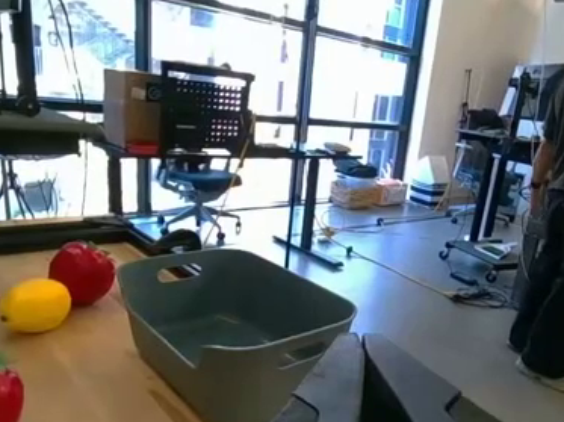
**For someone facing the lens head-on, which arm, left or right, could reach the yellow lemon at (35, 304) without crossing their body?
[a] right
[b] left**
a

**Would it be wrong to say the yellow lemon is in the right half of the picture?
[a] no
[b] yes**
b

